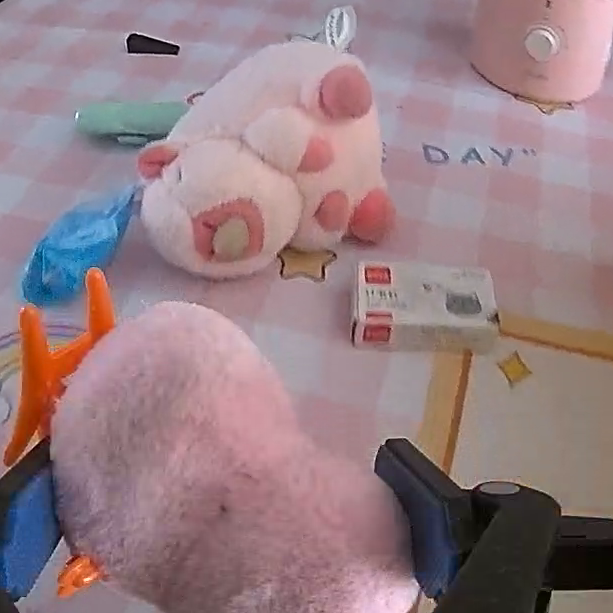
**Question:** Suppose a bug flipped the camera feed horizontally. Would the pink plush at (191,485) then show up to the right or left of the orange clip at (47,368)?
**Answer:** Left.

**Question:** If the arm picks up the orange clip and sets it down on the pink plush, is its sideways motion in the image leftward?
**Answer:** No.

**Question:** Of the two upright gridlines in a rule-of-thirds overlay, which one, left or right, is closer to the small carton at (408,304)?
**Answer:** Right.

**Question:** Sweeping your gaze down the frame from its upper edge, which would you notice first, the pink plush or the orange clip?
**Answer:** The orange clip.

